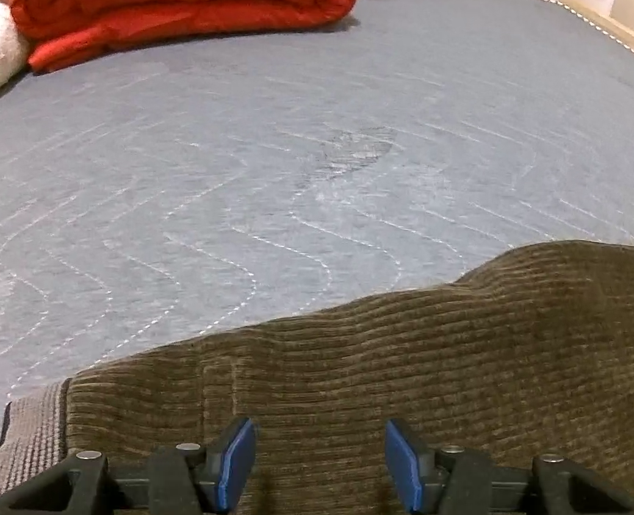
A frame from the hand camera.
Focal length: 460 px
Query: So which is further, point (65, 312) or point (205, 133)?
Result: point (205, 133)
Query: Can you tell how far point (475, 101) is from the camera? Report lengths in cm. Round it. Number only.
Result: 54
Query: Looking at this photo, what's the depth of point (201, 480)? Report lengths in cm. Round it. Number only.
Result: 9
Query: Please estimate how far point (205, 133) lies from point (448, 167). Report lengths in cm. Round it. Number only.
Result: 25
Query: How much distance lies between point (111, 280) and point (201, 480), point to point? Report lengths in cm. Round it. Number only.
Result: 26
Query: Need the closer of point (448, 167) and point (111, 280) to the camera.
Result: point (111, 280)
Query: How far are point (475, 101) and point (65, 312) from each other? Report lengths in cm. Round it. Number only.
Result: 52
